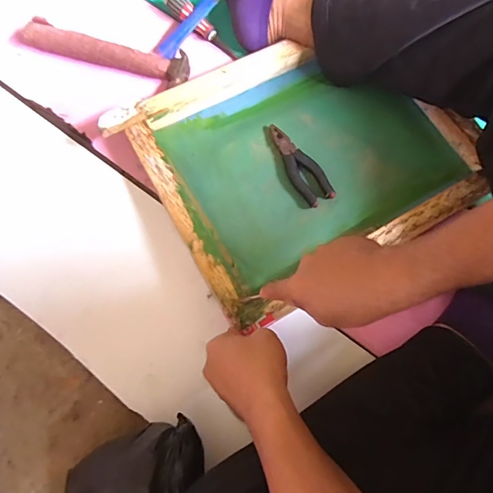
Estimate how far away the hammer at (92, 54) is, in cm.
63.7
